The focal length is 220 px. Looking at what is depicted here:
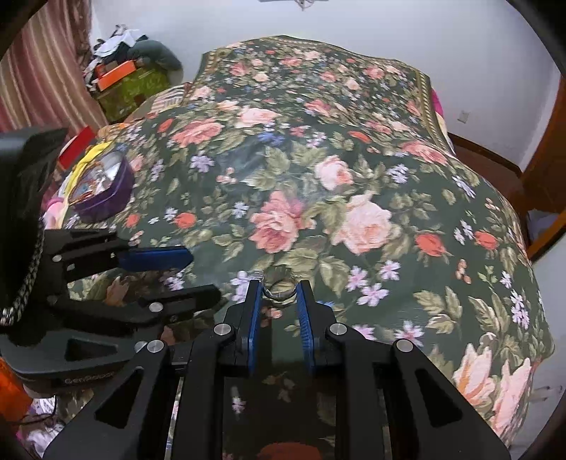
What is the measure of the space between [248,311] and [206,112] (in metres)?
0.268

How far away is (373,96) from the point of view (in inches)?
18.09

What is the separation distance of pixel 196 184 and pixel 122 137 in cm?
24.0

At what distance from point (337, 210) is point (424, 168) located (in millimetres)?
89

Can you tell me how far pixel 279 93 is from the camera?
0.337 meters

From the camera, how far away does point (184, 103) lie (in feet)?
1.496

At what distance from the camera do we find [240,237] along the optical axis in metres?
0.180

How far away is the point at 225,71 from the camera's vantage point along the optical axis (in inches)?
18.97

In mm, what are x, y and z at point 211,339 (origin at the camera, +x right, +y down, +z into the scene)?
(-24, 39, 72)

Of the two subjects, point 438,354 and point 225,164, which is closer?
point 438,354

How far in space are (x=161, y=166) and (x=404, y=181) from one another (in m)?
0.252

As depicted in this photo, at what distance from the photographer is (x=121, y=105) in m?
1.084

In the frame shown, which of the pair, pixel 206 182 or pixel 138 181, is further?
pixel 138 181

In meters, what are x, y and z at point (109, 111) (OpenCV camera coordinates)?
(-1.284, -0.945, 1.116)

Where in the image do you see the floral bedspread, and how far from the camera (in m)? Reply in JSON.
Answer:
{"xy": [354, 169], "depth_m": 0.185}

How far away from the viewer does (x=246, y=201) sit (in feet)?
0.625

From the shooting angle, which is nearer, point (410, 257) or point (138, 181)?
point (410, 257)

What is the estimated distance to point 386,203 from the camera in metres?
0.139
